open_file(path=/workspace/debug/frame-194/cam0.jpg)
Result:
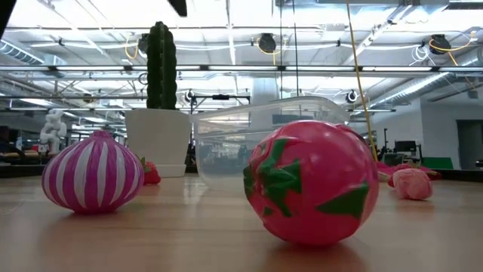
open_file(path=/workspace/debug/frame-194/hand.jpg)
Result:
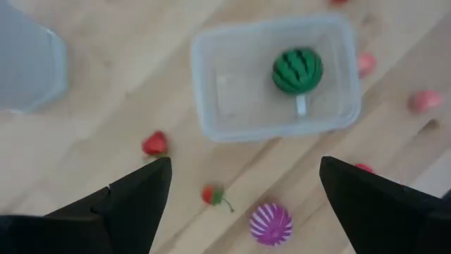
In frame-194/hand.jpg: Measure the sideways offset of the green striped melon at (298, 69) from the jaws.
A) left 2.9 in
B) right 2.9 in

B

